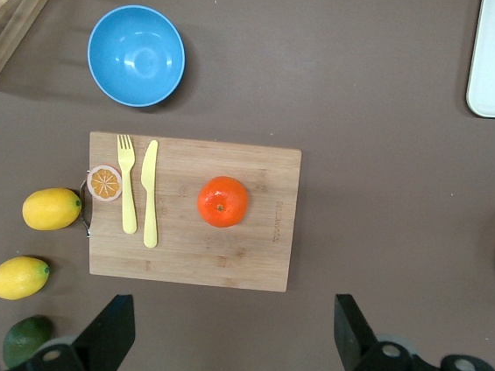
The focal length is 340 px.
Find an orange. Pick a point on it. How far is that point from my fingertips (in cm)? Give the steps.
Where the fingertips would meet: pixel (235, 301), depth ≈ 16.4 cm
Orange: pixel (223, 198), depth ≈ 47.7 cm
Forward = object depth - fingertip depth = 47.7 - 16.4 = 31.3 cm
Right of the fingertips ≈ -3.6 cm
Down from the fingertips ≈ -2.8 cm
Total distance = √(forward² + right² + down²) = √(31.3² + (-3.6)² + (-2.8)²) = 31.6 cm
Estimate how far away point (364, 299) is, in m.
0.572
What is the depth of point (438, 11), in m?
0.501
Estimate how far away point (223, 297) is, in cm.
57.3
